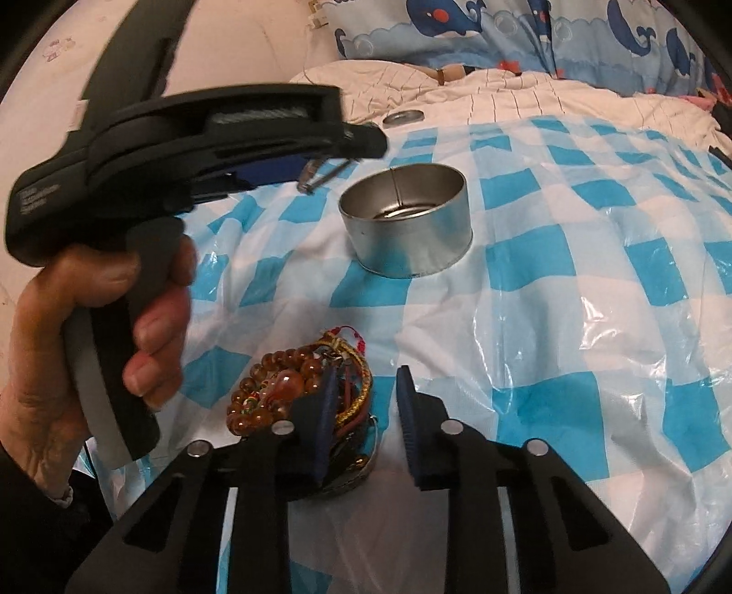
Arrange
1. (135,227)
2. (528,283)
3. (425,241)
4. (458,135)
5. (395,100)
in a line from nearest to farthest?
1. (135,227)
2. (528,283)
3. (425,241)
4. (458,135)
5. (395,100)

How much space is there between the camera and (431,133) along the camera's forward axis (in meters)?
0.421

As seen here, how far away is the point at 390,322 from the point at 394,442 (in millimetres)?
75

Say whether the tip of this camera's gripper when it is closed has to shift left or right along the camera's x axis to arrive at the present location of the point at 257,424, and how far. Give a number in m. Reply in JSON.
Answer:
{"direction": "left", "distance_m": 0.055}

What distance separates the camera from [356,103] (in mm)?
678

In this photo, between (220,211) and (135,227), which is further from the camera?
(220,211)

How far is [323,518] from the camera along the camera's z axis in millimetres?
98

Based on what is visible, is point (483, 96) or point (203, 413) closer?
point (203, 413)

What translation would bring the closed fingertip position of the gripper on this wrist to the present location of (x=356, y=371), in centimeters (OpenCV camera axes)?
(-0.7, -0.3, 1.4)

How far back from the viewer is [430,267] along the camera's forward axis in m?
0.189

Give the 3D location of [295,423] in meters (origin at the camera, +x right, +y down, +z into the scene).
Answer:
(-0.023, 0.037, 0.082)

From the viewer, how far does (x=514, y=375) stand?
0.401 ft

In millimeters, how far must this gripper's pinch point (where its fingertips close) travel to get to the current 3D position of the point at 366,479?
45

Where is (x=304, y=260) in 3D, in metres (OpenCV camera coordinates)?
(-0.055, -0.041, 0.240)

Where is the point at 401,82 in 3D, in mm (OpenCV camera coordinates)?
(114, -745, 708)

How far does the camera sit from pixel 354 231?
0.189m

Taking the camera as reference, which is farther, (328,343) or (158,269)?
(328,343)

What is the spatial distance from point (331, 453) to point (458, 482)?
65mm

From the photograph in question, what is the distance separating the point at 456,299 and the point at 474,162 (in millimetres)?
196

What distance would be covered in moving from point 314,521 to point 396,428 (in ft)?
0.198

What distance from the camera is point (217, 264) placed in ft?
0.920

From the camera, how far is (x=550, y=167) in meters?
0.240

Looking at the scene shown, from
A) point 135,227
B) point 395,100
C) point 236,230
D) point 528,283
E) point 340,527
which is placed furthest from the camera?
point 395,100

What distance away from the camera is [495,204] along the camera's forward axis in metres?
0.217

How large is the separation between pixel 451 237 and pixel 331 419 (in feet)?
0.459

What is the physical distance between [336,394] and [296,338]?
0.095m

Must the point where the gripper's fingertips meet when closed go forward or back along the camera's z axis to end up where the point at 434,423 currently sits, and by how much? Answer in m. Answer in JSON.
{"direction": "back", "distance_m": 0.047}
